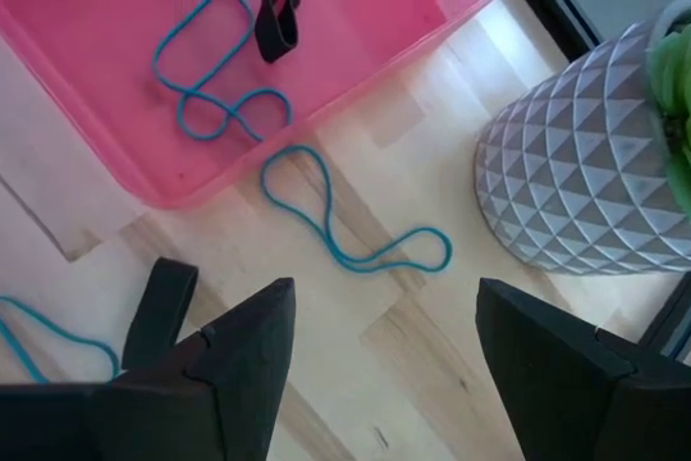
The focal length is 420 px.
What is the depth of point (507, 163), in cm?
24.6
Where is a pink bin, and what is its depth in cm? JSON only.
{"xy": [82, 40], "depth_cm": 22.4}
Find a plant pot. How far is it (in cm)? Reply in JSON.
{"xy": [582, 211], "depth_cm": 20.7}
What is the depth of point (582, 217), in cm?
20.9
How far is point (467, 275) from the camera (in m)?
0.275
